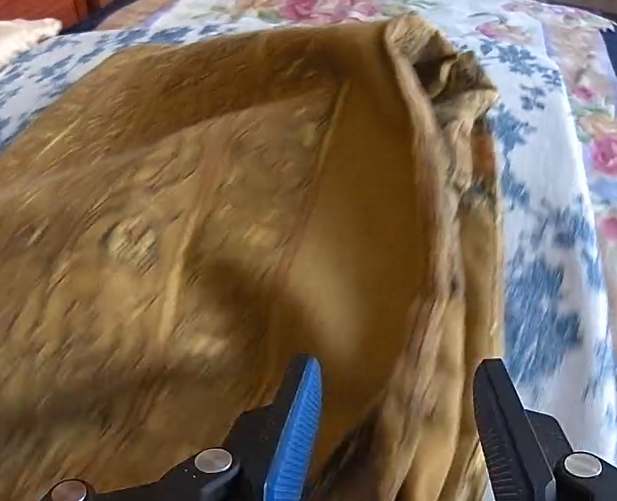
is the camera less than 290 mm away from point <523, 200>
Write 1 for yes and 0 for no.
1
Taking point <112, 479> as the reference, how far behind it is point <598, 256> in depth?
60 mm
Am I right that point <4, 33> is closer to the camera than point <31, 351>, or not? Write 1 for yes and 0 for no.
0
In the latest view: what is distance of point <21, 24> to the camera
453 mm
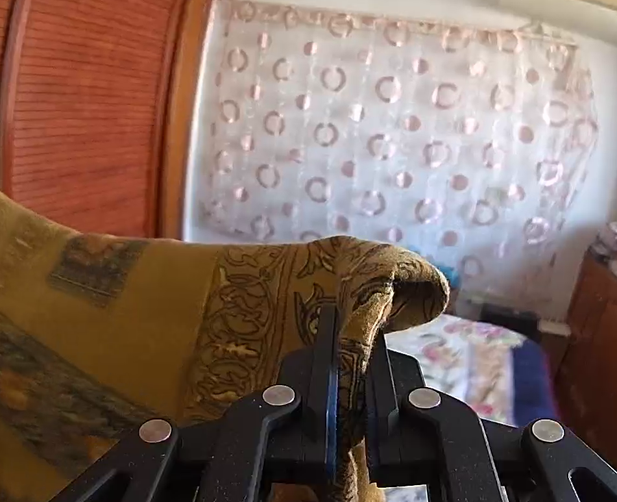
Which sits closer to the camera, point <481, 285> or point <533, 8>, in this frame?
point <533, 8>
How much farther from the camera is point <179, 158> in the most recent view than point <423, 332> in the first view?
2201 mm
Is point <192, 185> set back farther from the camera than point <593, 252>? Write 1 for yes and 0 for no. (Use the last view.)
1
